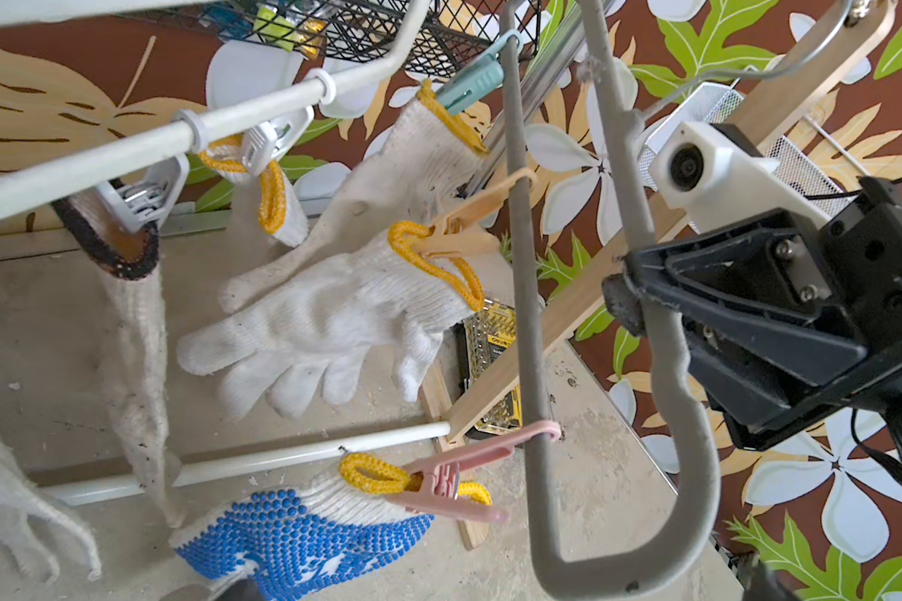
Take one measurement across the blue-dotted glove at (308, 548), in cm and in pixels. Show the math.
True size ≈ 6.2 cm
Edge pixels: (283, 488), (325, 587)
Size in pixels = √((325 − 283)² + (587 − 488)²) = 108 px
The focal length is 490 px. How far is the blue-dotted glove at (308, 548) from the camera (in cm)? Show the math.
Depth = focal length × true size ÷ size in pixels = 490 × 6.2 ÷ 108 = 28.1 cm
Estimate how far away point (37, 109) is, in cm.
34.4
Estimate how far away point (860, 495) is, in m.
0.649
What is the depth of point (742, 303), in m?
0.164
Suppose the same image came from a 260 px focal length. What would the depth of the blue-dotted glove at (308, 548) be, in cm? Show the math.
Depth = focal length × true size ÷ size in pixels = 260 × 6.2 ÷ 108 = 14.9 cm
